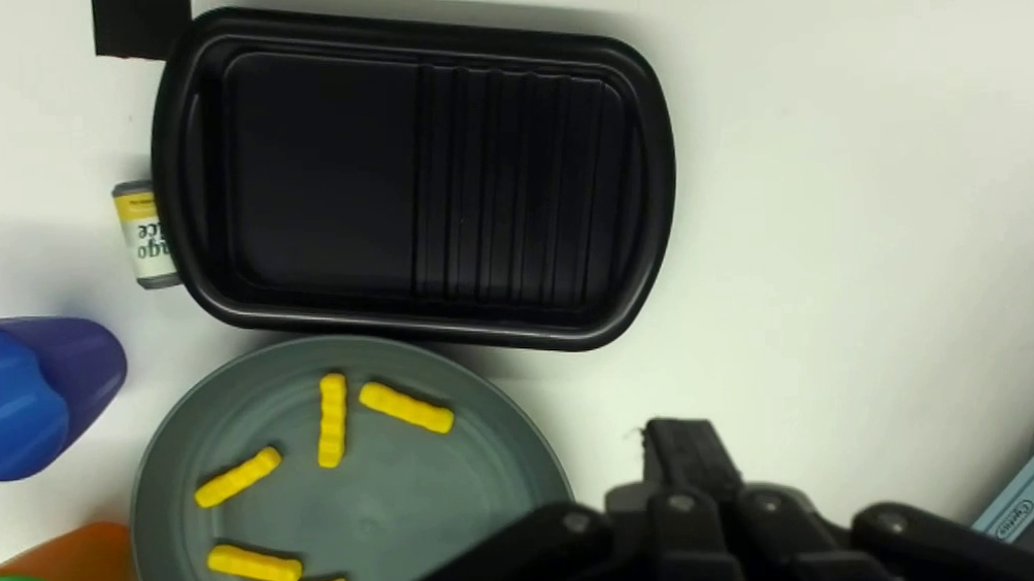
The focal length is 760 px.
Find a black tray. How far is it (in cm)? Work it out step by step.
Location: (410, 185)
Opposite edges: (151, 161), (674, 199)
Size in pixels = sqrt((674 - 151)**2 + (199 - 161)**2) = 524 px
Actual size ~ 26.1 cm
Distance from the camera = focal length * actual size / size in pixels = 760 * 26.1 / 524 = 37.9 cm
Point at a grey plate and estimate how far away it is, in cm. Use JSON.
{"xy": [390, 514], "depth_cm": 45.6}
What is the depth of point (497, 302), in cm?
42.2
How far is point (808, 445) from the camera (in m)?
0.447
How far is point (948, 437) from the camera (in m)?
0.445
